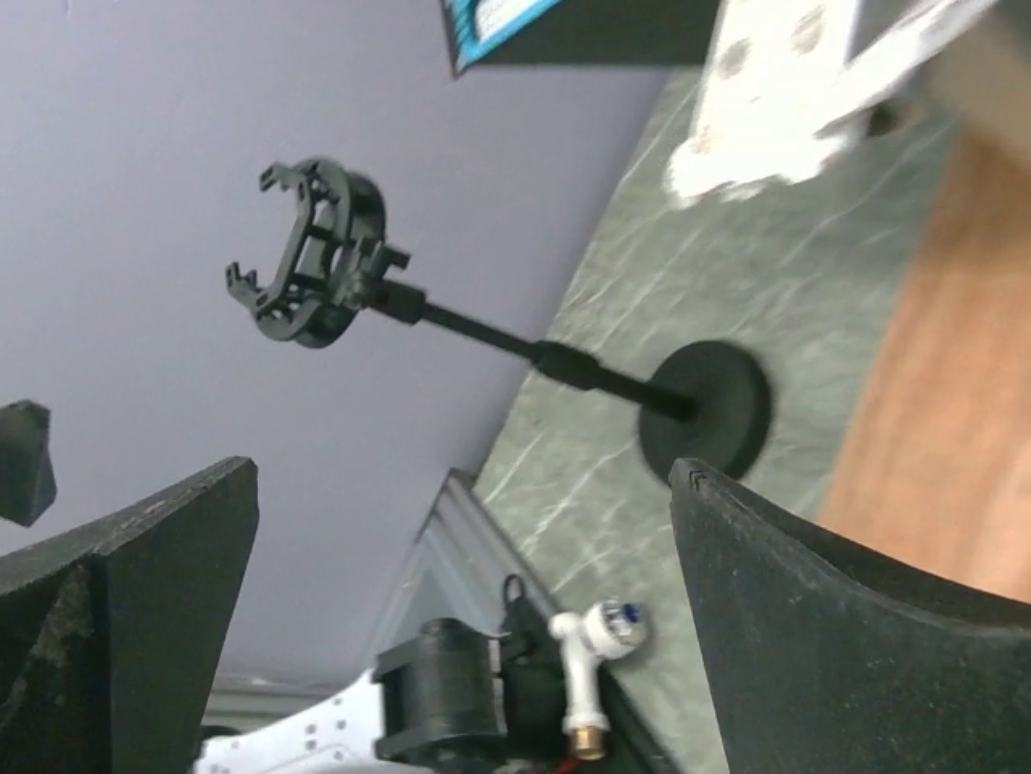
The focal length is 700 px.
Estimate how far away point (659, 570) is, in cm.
48.8
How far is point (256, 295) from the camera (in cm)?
38.6
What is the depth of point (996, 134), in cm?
22.9
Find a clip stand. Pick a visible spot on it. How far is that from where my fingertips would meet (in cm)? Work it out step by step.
Where the fingertips would meet: pixel (460, 472), depth ~ 14.9 cm
Clip stand: pixel (704, 399), depth ~ 47.6 cm
Forward = object depth - fingertip depth = 47.6 - 14.9 = 32.7 cm
Right of the fingertips ~ 15.3 cm
Down from the fingertips ~ -0.8 cm
Straight-line distance = sqrt(forward**2 + right**2 + down**2) = sqrt(32.7**2 + 15.3**2 + (-0.8)**2) = 36.1 cm
